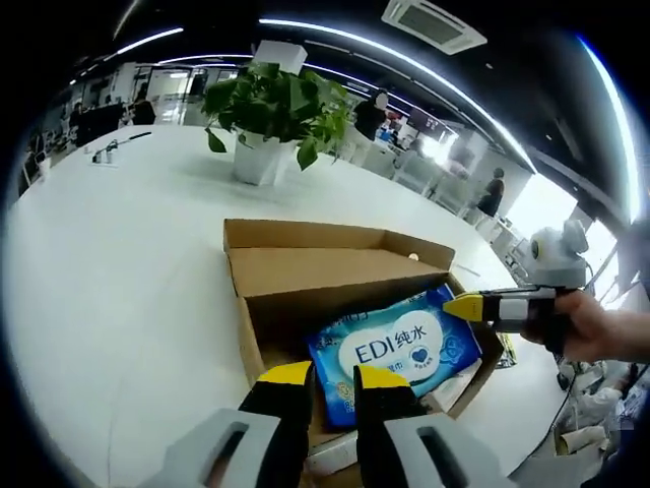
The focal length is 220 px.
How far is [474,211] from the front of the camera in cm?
278.9

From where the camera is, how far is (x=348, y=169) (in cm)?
85.0

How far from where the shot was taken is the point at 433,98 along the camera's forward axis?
3549 mm

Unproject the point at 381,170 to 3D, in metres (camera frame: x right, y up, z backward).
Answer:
(0.651, 1.311, -2.732)

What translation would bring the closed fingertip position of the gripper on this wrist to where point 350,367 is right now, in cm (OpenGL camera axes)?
(1.8, -4.5, -5.7)

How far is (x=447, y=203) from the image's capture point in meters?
2.87

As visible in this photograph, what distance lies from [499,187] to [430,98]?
321.6 cm

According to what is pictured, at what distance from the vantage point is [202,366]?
0.16 metres

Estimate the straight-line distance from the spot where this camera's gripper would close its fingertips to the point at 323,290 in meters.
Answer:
0.07

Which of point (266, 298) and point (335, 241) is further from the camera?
point (335, 241)

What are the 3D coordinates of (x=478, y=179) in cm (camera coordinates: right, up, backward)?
(357.2, 210.4, -411.4)

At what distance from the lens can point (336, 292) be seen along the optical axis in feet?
0.63

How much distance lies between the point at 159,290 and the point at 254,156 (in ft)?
1.11

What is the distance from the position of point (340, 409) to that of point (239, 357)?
0.11 metres

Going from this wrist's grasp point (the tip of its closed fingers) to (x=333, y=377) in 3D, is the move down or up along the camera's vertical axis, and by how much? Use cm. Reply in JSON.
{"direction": "down", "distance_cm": 5.3}

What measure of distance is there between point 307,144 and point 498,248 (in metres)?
4.48

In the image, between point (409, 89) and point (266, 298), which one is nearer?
point (266, 298)

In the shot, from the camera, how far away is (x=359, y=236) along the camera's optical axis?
0.37 metres

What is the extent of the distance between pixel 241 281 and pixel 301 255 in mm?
115

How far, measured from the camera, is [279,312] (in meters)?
0.17

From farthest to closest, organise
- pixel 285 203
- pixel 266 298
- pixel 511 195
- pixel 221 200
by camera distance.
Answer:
pixel 511 195 → pixel 285 203 → pixel 221 200 → pixel 266 298

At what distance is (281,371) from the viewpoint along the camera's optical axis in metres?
0.09

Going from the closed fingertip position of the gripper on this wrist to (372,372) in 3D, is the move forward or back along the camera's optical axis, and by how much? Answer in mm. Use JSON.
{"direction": "back", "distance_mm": 34}

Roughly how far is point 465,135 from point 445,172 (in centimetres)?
268.8

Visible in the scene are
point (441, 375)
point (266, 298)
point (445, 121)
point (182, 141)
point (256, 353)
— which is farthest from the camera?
point (445, 121)

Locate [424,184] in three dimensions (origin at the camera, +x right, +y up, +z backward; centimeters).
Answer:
(116.1, 103.7, -247.2)

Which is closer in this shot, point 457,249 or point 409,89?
point 457,249
